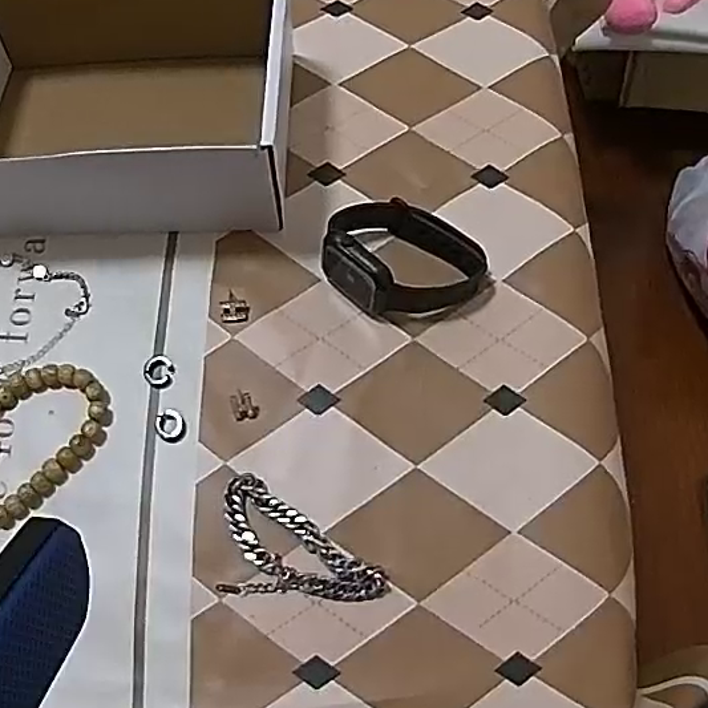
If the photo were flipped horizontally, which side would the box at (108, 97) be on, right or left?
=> Right
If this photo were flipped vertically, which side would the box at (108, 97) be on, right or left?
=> Left
